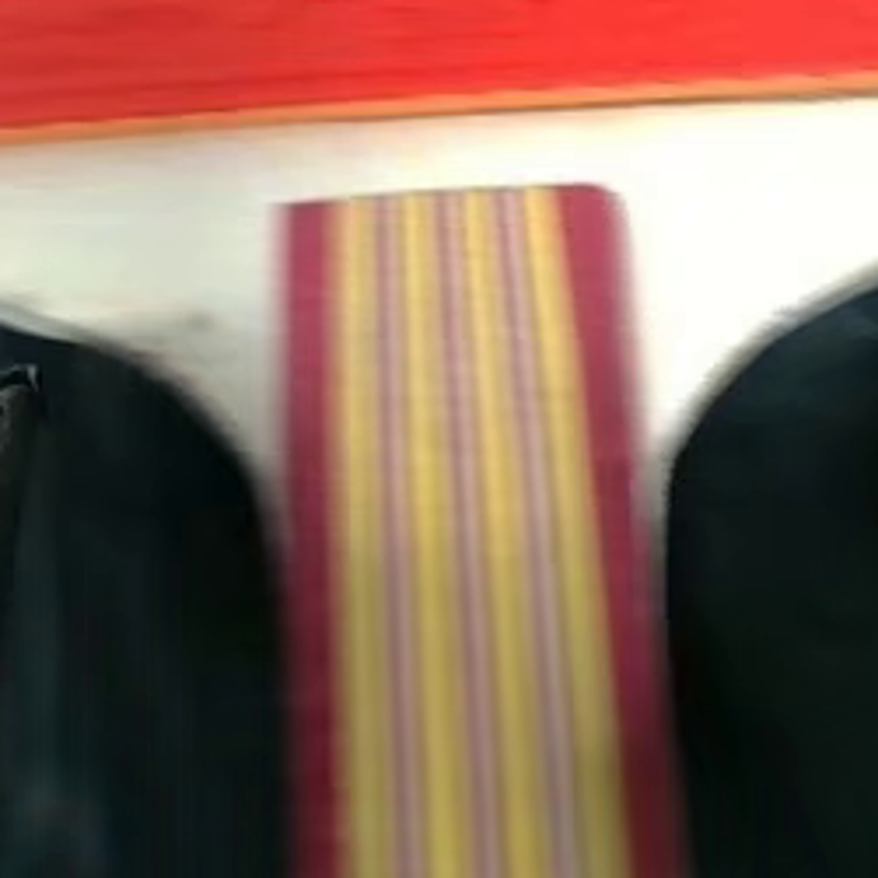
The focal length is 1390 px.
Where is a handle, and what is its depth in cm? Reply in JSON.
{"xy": [463, 596], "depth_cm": 9.7}
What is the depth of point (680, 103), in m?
0.110
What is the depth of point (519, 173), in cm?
10.9
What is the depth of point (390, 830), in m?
0.092
